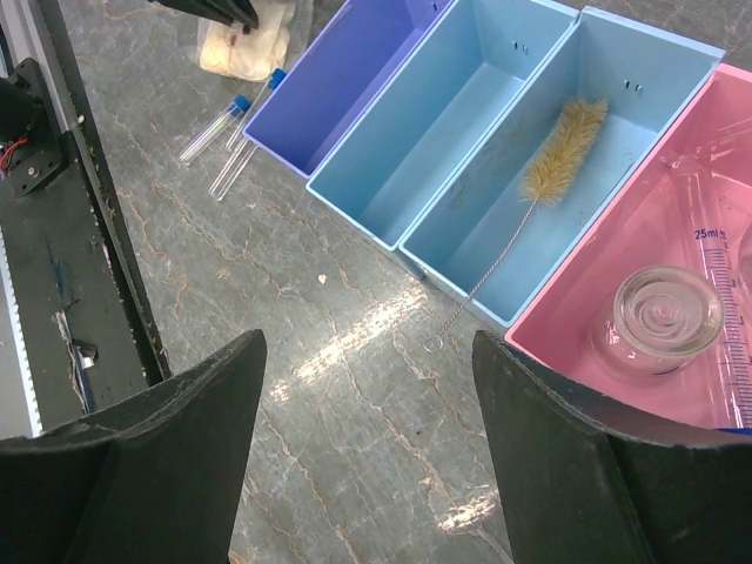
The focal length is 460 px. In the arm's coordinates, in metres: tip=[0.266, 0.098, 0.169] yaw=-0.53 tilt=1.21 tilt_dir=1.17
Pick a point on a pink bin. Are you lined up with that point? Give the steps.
Pink bin: at (636, 235)
Going straight down, the gripper lands at: (450, 390)
Offset right in the picture ≈ 0.119 m
Offset up in the picture ≈ 0.085 m
Picture right, in the arm's axes = (cos(yaw), sin(yaw)) = (cos(-0.53), sin(-0.53)) = (0.863, -0.506)
Picture up, in the arm's axes = (-sin(yaw), cos(yaw)) = (0.506, 0.863)
Move = offset right × picture right + offset up × picture up = 0.119 × (0.863, -0.506) + 0.085 × (0.506, 0.863) = (0.146, 0.013) m
New position = tip + move = (0.266, 0.098) + (0.146, 0.013) = (0.412, 0.111) m
Distance to move = √(0.146² + 0.013²) = 0.147 m
Lined up (within 0.02 m)? 0.147 ≥ 0.02, so no
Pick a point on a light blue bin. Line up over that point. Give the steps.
Light blue bin: at (649, 71)
Going straight down, the gripper lands at: (450, 390)
Offset right in the picture ≈ 0.130 m
Offset up in the picture ≈ 0.160 m
Picture right, in the arm's axes = (cos(yaw), sin(yaw)) = (cos(-0.53), sin(-0.53)) = (0.863, -0.506)
Picture up, in the arm's axes = (-sin(yaw), cos(yaw)) = (0.506, 0.863)
Move = offset right × picture right + offset up × picture up = 0.130 × (0.863, -0.506) + 0.160 × (0.506, 0.863) = (0.193, 0.072) m
New position = tip + move = (0.266, 0.098) + (0.193, 0.072) = (0.459, 0.170) m
Distance to move = √(0.193² + 0.072²) = 0.206 m
Lined up before the move (within 0.02 m)? 0.206 ≥ 0.02, so no
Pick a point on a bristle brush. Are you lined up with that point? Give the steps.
Bristle brush: at (555, 167)
Going straight down, the gripper lands at: (450, 390)
Offset right in the picture ≈ 0.077 m
Offset up in the picture ≈ 0.118 m
Picture right, in the arm's axes = (cos(yaw), sin(yaw)) = (cos(-0.53), sin(-0.53)) = (0.863, -0.506)
Picture up, in the arm's axes = (-sin(yaw), cos(yaw)) = (0.506, 0.863)
Move = offset right × picture right + offset up × picture up = 0.077 × (0.863, -0.506) + 0.118 × (0.506, 0.863) = (0.126, 0.063) m
New position = tip + move = (0.266, 0.098) + (0.126, 0.063) = (0.392, 0.161) m
Distance to move = √(0.126² + 0.063²) = 0.141 m
Lined up (within 0.02 m)? 0.141 ≥ 0.02, so no
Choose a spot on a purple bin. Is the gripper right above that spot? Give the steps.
Purple bin: at (367, 41)
Going straight down, the gripper lands at: (450, 390)
Offset right in the picture ≈ -0.039 m
Offset up in the picture ≈ 0.255 m
Picture right, in the arm's axes = (cos(yaw), sin(yaw)) = (cos(-0.53), sin(-0.53)) = (0.863, -0.506)
Picture up, in the arm's axes = (-sin(yaw), cos(yaw)) = (0.506, 0.863)
Move = offset right × picture right + offset up × picture up = -0.039 × (0.863, -0.506) + 0.255 × (0.506, 0.863) = (0.095, 0.240) m
New position = tip + move = (0.266, 0.098) + (0.095, 0.240) = (0.361, 0.338) m
Distance to move = √(0.095² + 0.240²) = 0.258 m
Lined up (within 0.02 m)? 0.258 ≥ 0.02, so no
